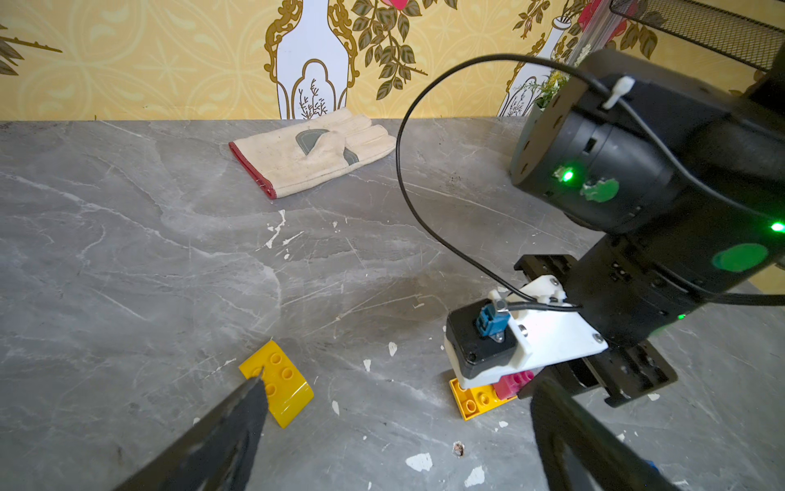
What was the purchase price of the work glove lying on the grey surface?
The photo cannot show that.

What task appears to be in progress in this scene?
Robotic handling of toy building bricks

Is the yellow oblong studded plastic brick seen at 278,388 positioned to the left or right of the gripper in this frame?
left

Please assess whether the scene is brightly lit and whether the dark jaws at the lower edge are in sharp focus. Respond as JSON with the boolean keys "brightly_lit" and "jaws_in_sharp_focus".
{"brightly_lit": true, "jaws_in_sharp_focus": false}

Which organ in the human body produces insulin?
The pancreas

Report the distance the yellow oblong studded plastic brick seen at 278,388 lies ahead of the fingertips along the gripper's heading. In millimeters, please.
84

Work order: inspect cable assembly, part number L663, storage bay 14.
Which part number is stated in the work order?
L663

